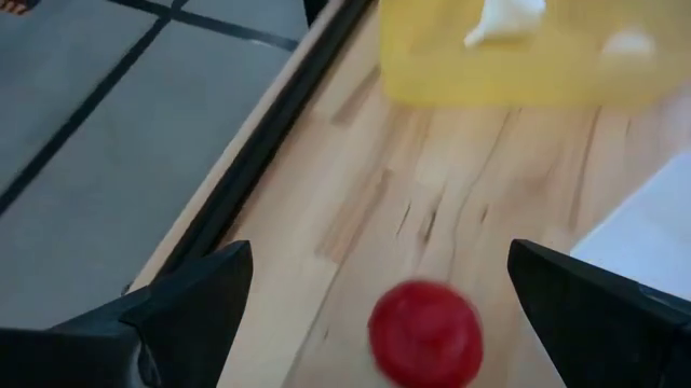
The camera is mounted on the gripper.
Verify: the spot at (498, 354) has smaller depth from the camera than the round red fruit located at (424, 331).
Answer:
No.
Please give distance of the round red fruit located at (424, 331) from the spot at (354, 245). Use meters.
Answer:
0.096 meters.
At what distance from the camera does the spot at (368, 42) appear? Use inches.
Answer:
14.2 inches.
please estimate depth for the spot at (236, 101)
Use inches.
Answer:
57.9 inches.
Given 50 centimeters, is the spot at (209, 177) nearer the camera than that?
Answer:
Yes.
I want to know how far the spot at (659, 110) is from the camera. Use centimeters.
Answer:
30.2 centimeters.
